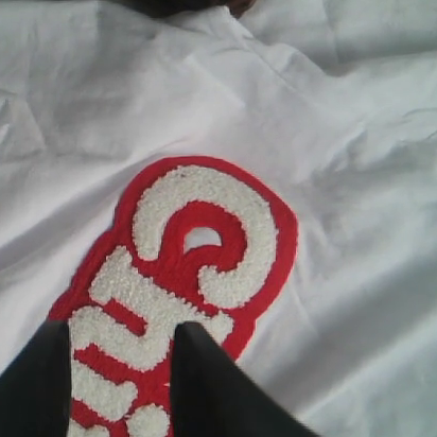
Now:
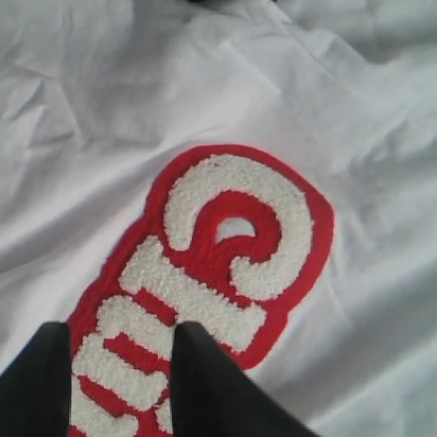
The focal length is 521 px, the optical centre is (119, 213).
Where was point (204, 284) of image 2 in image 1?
[172, 294]
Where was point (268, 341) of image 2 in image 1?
[236, 348]
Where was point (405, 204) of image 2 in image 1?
[365, 212]
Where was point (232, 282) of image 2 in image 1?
[200, 291]
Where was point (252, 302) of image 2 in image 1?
[220, 311]
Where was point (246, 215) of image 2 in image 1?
[212, 225]
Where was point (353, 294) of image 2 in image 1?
[318, 301]
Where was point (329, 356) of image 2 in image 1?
[295, 363]
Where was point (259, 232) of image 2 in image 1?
[225, 242]
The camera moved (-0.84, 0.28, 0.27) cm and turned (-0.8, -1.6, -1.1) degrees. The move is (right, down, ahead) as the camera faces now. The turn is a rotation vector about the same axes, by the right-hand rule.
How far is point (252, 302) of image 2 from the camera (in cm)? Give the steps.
Same point in image 1: (220, 311)
Lens distortion: small
Corrected for the turn = (220, 311) rotated by (0.8, 1.6, 1.1) degrees = (233, 306)
Disparity in x = 233 - 252 = -19 px
Pixels from centre = 233 - 119 = 114 px
Depth = (focal length × move right - pixels from centre × move ahead) / disparity = (521 × (-0.84) - 114 × 0.27) / (-19) = (-437.64 - 30.78) / (-19) = -468.42 / (-19) = 24.7 cm
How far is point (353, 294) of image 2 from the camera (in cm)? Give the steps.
Same point in image 1: (318, 301)
Lens distortion: small
Corrected for the turn = (318, 301) rotated by (0.8, 1.6, 1.1) degrees = (333, 298)
Disparity in x = 333 - 353 = -20 px
Pixels from centre = 333 - 119 = 214 px
Depth = (focal length × move right - pixels from centre × move ahead) / disparity = (521 × (-0.84) - 214 × 0.27) / (-20) = (-437.64 - 57.78) / (-20) = -495.42 / (-20) = 24.8 cm
